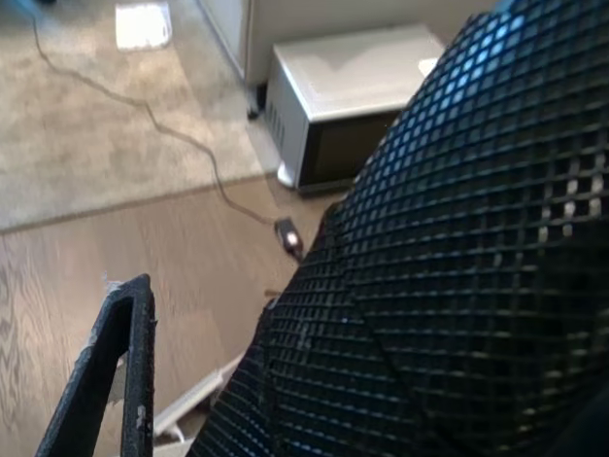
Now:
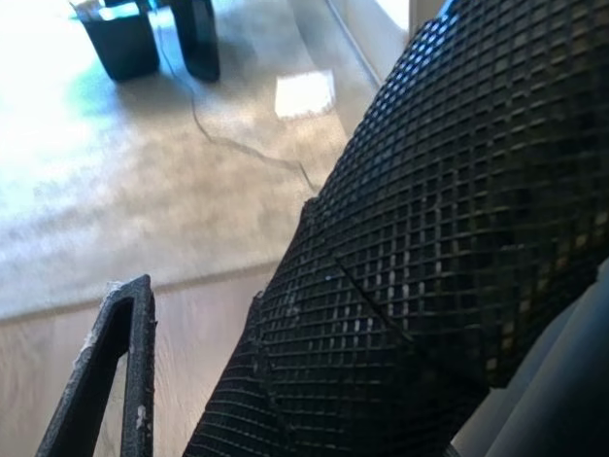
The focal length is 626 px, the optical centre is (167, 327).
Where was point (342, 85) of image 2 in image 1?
[178, 19]
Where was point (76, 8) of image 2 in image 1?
out of view
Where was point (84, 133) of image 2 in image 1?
out of view
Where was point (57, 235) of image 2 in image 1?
out of view
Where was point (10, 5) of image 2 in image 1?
out of view
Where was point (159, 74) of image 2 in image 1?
out of view
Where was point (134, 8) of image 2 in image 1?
out of view
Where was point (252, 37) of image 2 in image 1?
out of view
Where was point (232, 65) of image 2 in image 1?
out of view
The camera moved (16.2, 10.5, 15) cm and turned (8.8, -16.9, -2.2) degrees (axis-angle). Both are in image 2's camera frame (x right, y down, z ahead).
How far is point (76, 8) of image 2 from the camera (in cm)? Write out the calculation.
In image 1: out of view, so can't triangulate
Depth ≈ 240.2 cm
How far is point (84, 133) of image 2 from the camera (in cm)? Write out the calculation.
In image 1: out of view, so can't triangulate
Depth ≈ 267.0 cm
